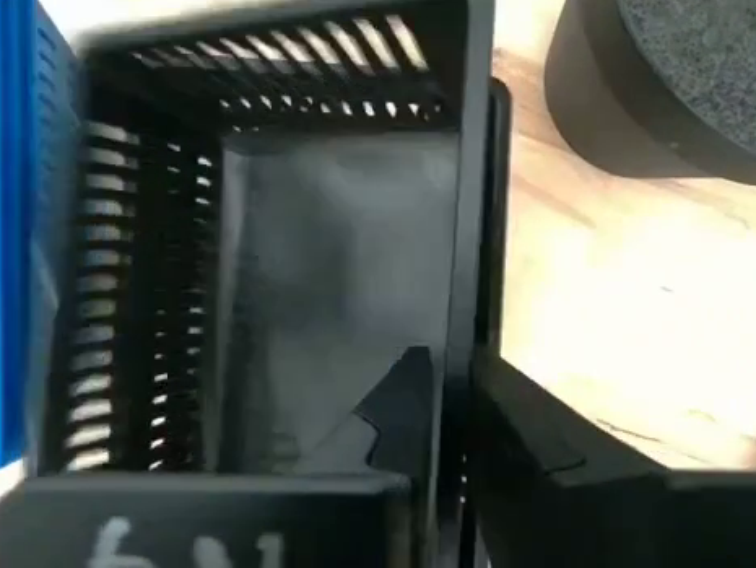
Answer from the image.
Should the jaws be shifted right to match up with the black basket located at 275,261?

No

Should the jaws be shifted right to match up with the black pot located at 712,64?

Yes

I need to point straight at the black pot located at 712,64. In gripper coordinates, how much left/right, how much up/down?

Right 7.2 cm / up 6.0 cm

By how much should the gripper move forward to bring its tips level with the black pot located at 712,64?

4.9 cm

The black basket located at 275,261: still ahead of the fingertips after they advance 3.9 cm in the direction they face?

Yes

